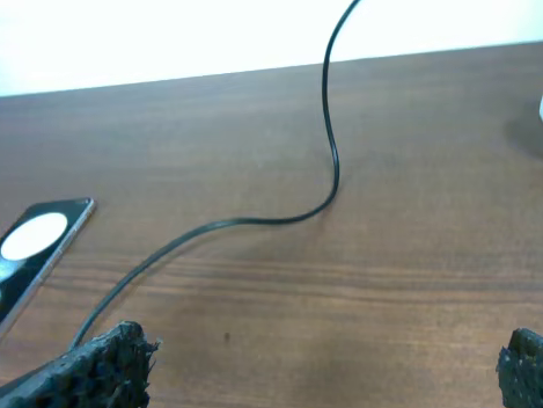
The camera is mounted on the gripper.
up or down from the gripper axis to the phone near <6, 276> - down
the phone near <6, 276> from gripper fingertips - 34 cm
